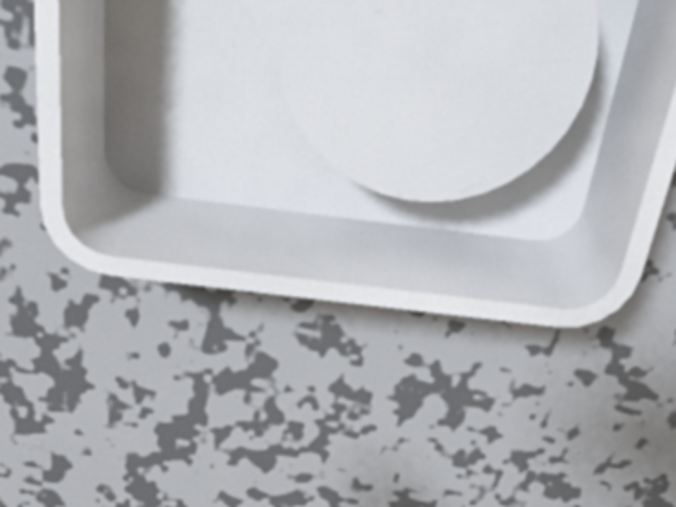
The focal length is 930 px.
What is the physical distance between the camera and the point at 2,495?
25.3 centimetres

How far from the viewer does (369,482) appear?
0.249 metres

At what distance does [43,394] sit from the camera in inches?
9.40

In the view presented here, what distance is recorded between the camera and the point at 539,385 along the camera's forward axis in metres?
0.235

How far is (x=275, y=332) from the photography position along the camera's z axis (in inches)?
9.05

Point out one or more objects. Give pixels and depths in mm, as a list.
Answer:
- cylinder (436,37): 176 mm
- tray (222,140): 206 mm

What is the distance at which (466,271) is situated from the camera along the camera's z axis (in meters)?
0.195

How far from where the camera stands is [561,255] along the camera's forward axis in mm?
206

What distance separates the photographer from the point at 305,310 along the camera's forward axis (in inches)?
8.95
